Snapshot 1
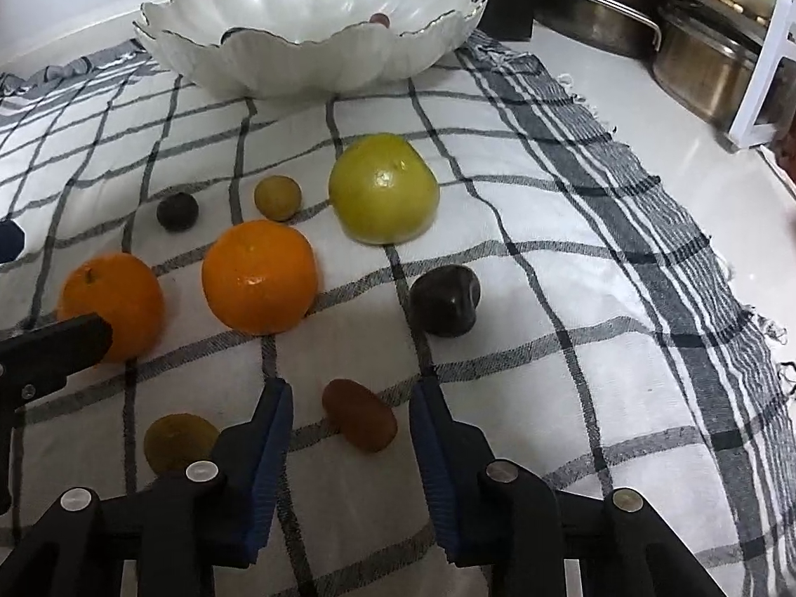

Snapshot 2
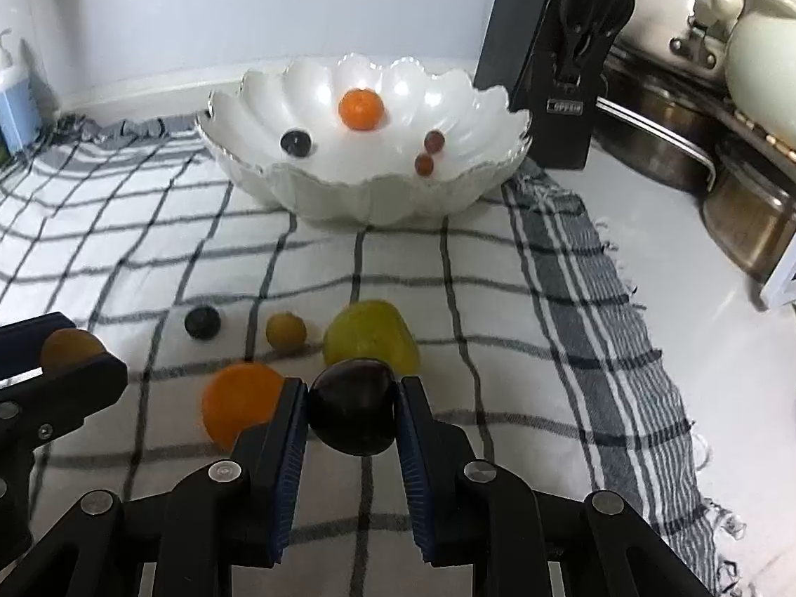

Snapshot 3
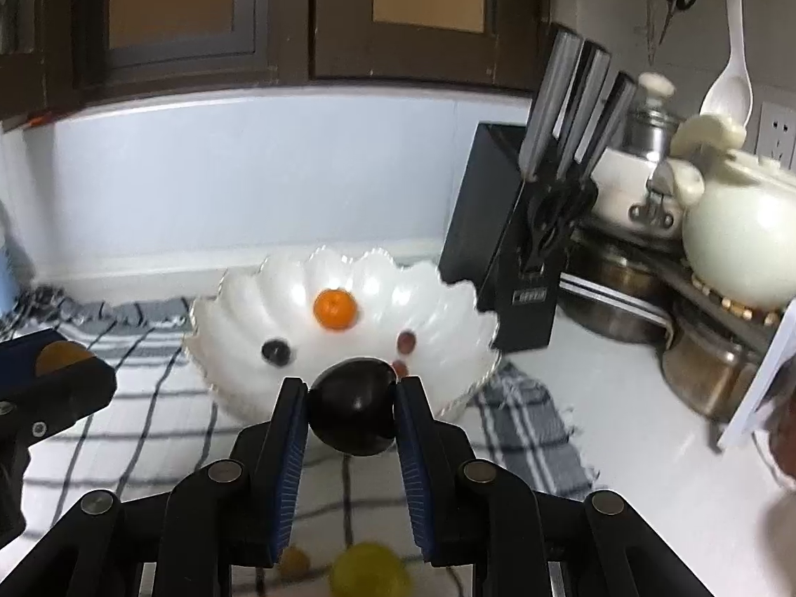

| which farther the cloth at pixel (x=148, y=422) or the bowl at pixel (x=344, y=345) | the bowl |
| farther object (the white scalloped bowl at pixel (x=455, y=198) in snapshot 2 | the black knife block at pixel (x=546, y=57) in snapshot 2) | the black knife block |
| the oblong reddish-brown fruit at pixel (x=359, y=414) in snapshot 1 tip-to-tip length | 3 centimeters |
